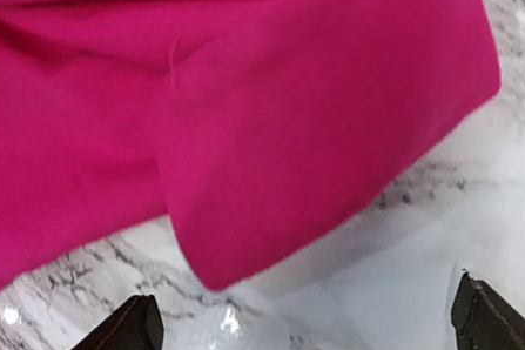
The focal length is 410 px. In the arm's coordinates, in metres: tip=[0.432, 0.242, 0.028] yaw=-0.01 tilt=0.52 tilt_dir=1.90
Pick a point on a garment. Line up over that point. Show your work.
Garment: pixel (229, 59)
Going straight down, the gripper lands at: (309, 294)
Offset right in the picture: about -0.019 m
Offset up in the picture: about 0.067 m
Picture right, in the arm's axes = (cos(yaw), sin(yaw)) = (cos(-0.01), sin(-0.01)) = (1.000, -0.010)
Picture up, in the arm's axes = (-sin(yaw), cos(yaw)) = (0.010, 1.000)
Move = offset right * picture right + offset up * picture up = -0.019 * (1.000, -0.010) + 0.067 * (0.010, 1.000) = (-0.018, 0.067) m
New position = tip + move = (0.432, 0.242) + (-0.018, 0.067) = (0.414, 0.309) m
Length of the move = sqrt((-0.018)^2 + 0.067^2) = 0.069 m
Lined up to begin with (within 0.02 m)? 0.069 >= 0.02, so no
